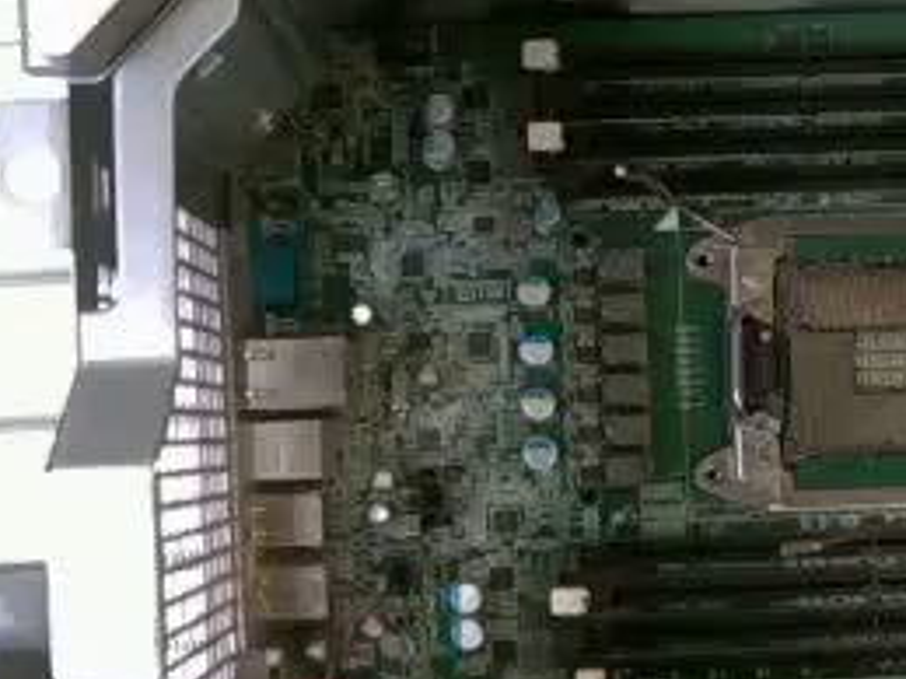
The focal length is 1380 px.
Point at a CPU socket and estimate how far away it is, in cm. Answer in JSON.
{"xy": [904, 376], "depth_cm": 35.9}
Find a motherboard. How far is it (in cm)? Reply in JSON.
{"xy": [848, 446], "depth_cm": 35.8}
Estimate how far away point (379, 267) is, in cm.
35.8
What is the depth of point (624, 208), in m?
0.357
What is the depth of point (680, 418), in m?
0.359
